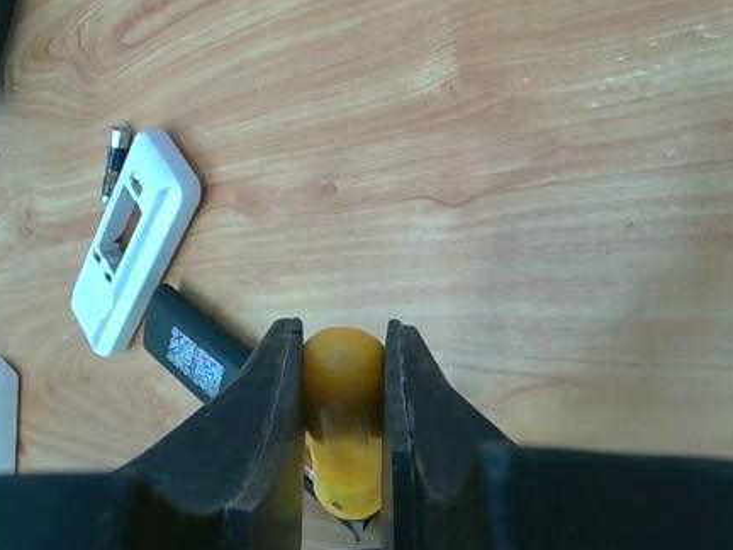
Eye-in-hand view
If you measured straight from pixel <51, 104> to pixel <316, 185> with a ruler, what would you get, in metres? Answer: Approx. 0.230 metres
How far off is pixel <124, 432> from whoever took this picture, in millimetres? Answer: Approx. 425 millimetres
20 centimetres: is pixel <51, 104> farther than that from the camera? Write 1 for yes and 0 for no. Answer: 1
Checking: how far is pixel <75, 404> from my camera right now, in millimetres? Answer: Approx. 463 millimetres
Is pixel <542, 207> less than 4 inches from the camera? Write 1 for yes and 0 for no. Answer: 0
